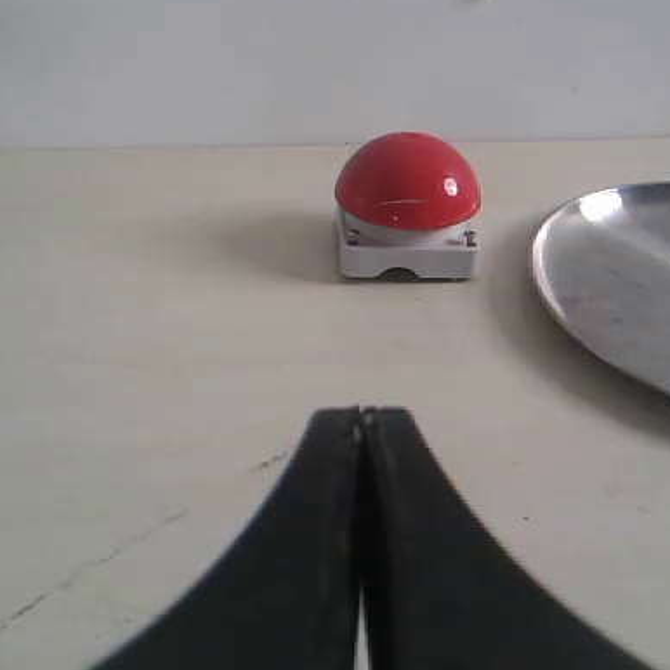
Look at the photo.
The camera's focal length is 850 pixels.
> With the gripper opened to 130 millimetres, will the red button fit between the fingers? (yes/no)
yes
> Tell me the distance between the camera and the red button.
519 millimetres
